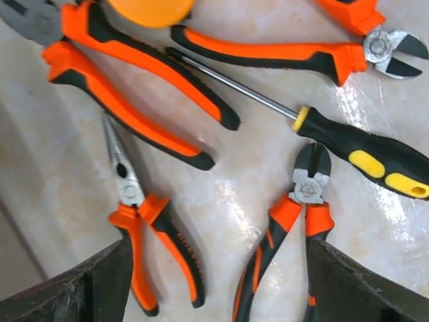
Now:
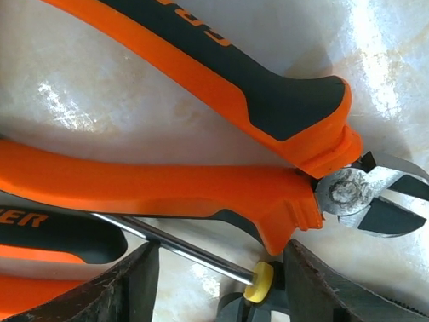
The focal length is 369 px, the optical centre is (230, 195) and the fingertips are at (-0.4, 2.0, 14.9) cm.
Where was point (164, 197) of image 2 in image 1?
[281, 50]
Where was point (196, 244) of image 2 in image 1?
[277, 100]
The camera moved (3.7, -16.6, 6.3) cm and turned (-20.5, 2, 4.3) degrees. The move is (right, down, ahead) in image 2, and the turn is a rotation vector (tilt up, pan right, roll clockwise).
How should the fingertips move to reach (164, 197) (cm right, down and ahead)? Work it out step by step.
In image 1: (281, 50)
Lens distortion: small
Without the rotation = (281, 50) rotated by (20.5, -2, -4.3) degrees = (259, -140)
Shift in y = -140 - 197 = -337 px
Pixels from centre = -140 - 195 = -335 px
Depth = (focal length × move down - pixels from centre × move ahead) / shift = (369 × (-16.6) - (-335) × 6.3) / (-337) = (-6125.4 - (-2110.5)) / (-337) = -4014.9 / (-337) = 11.9 cm
Right of the camera = (x - centre x) × depth / focal length = (164 - 230) × 11.9 / 369 = -2.1 cm
Down from the camera = (y - centre y) × depth / focal length = (197 - 195) × 11.9 / 369 = 0.1 cm
From the fingertips = (right, down, depth) - fingertips = (-2.1, 0.1, 11.9) - (-0.4, 2.0, 14.9) = (-1.7, -1.9, -3.0) cm
Is that point where the fingertips would close? no
